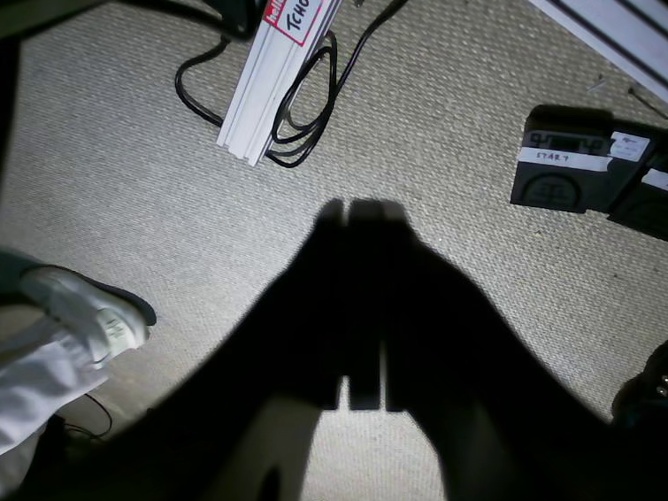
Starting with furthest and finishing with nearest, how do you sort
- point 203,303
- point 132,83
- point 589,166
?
point 203,303 > point 132,83 > point 589,166

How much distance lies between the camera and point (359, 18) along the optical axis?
538 millimetres

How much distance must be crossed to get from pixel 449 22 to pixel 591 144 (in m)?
0.201

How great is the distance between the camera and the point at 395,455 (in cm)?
106.4

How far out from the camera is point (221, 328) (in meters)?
0.997

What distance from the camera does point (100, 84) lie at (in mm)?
720

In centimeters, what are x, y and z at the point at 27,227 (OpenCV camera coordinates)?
(-58.2, -4.2, 98.0)

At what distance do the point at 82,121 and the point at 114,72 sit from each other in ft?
0.391

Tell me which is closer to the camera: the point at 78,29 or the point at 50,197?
the point at 78,29

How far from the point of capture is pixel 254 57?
566 millimetres

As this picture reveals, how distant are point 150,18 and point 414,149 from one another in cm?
36.7

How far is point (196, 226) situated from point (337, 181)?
28.3 cm

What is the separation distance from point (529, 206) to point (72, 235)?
0.820 m

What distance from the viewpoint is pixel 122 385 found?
1297 millimetres

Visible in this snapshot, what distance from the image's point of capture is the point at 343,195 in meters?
0.697

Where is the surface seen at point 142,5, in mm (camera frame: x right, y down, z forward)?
(-233, -301, 625)

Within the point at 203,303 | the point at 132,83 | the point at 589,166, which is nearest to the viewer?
the point at 589,166

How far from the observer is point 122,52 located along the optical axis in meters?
0.675

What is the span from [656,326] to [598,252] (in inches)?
6.31

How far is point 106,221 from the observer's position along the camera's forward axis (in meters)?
0.901

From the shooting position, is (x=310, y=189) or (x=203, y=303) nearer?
(x=310, y=189)

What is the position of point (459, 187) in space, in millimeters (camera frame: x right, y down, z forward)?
(166, -83, 627)

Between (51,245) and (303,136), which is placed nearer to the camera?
(303,136)
